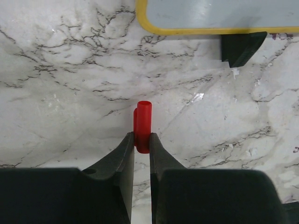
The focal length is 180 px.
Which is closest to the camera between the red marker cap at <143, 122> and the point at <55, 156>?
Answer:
the red marker cap at <143, 122>
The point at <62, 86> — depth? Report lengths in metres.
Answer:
~0.140 metres
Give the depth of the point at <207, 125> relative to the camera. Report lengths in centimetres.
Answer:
~17.7 centimetres
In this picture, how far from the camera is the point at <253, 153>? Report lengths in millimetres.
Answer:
~201 millimetres
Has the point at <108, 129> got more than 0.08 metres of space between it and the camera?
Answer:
yes
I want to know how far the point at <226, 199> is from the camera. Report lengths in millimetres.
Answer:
~30 millimetres
